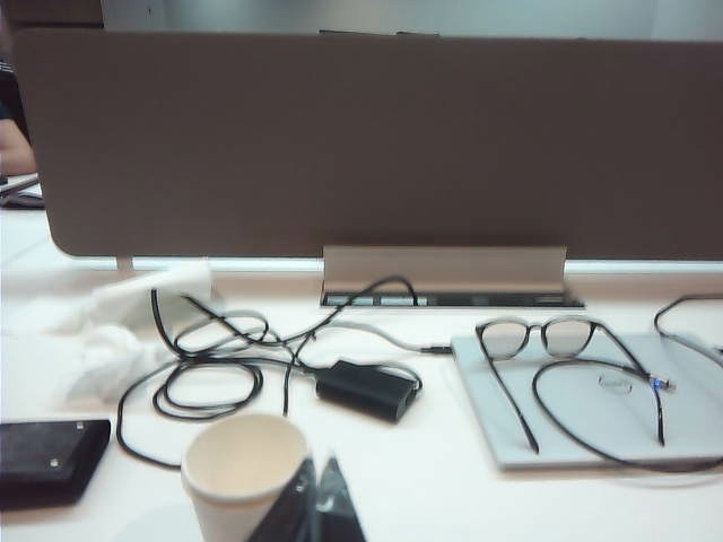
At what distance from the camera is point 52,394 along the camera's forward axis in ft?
1.70

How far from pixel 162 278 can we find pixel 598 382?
52.0 cm

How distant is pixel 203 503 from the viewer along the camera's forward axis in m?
0.29

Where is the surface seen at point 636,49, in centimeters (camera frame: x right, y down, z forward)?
(37.0, -31.1, 71.8)

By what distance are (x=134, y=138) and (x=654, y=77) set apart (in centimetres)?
74.4

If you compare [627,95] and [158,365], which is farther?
[627,95]

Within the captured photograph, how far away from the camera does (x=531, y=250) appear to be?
79.1 centimetres

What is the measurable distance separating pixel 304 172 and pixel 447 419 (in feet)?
1.44

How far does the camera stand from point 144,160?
0.75 meters

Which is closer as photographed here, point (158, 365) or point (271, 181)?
point (158, 365)

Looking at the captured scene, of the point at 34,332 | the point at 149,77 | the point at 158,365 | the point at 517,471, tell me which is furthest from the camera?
the point at 149,77

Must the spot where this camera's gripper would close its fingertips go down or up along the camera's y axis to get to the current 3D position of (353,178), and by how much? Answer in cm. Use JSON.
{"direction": "up", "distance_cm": 17.9}

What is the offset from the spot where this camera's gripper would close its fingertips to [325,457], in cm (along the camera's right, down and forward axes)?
(-3.0, 12.2, 34.7)

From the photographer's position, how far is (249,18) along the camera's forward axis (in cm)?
451.8

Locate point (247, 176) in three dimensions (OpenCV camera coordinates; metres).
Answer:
(-0.184, -0.143, 0.766)

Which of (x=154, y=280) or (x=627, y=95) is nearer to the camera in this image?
(x=154, y=280)

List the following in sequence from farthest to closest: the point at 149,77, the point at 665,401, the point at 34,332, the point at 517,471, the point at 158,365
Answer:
1. the point at 149,77
2. the point at 34,332
3. the point at 158,365
4. the point at 665,401
5. the point at 517,471

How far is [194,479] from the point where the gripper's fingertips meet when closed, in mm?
236

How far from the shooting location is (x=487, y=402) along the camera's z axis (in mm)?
499

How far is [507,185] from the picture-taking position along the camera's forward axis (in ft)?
2.57

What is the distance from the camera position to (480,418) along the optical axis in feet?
1.58

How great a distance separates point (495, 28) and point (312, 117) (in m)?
4.25

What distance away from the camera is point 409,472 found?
42.7cm

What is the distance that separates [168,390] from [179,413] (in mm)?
45

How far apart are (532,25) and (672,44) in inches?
164.11

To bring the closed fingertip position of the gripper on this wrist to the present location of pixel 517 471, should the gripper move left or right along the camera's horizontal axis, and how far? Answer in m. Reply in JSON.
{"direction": "right", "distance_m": 0.132}

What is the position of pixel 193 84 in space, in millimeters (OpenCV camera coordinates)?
(-244, -259, 710)
